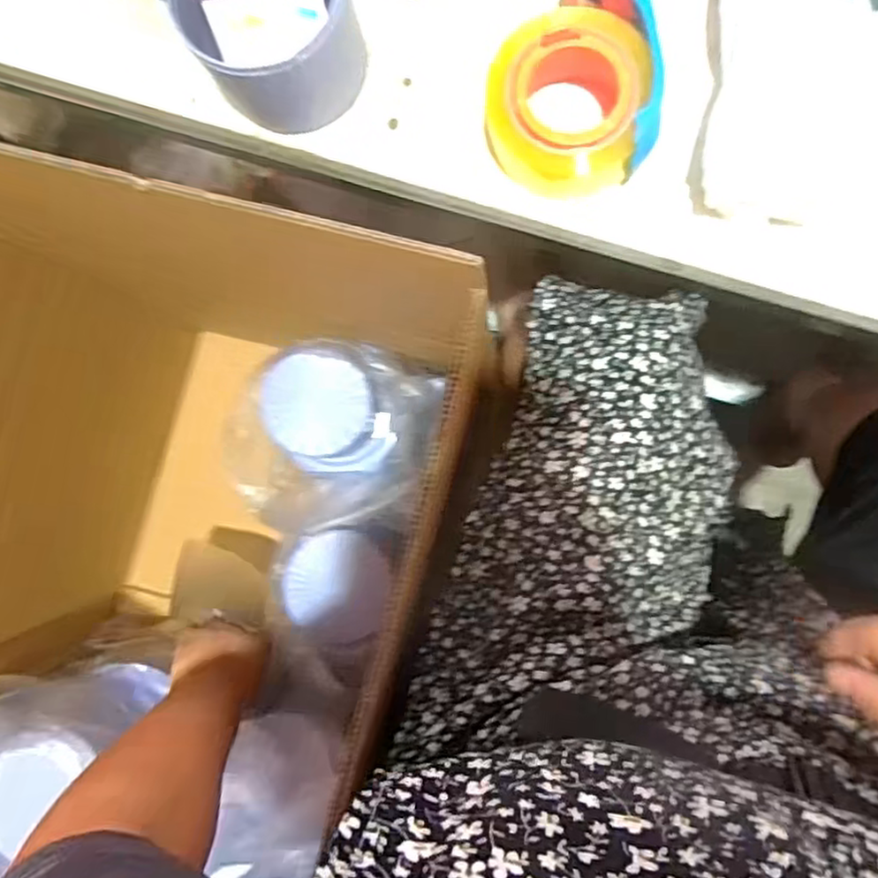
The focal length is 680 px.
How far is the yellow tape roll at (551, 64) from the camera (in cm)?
44.3
